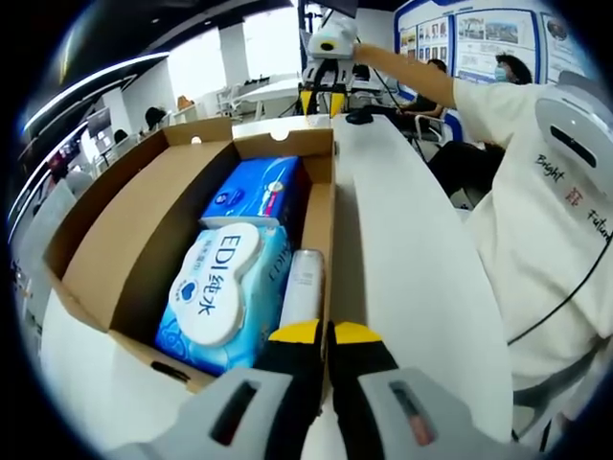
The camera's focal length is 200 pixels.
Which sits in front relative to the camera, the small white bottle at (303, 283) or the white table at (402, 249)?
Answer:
small white bottle
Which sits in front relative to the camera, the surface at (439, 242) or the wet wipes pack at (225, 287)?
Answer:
wet wipes pack at (225, 287)
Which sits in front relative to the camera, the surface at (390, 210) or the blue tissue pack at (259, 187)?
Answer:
blue tissue pack at (259, 187)
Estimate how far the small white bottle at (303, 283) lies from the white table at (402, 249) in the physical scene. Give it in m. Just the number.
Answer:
0.129
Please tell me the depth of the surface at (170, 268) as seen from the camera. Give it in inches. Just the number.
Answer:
6.0
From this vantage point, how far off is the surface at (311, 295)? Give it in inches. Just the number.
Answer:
6.2
